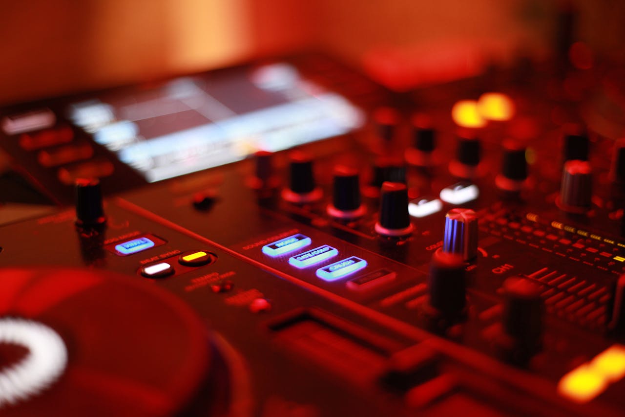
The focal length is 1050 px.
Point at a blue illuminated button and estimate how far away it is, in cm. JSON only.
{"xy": [286, 245], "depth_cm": 34.7}
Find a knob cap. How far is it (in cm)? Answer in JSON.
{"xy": [522, 312], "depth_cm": 28.3}
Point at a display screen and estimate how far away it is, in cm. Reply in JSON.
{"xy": [213, 118], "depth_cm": 46.7}
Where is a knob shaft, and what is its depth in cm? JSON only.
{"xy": [447, 283], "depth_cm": 29.8}
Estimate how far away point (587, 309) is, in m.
0.31
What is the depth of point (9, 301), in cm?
27.2
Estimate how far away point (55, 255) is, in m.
0.35
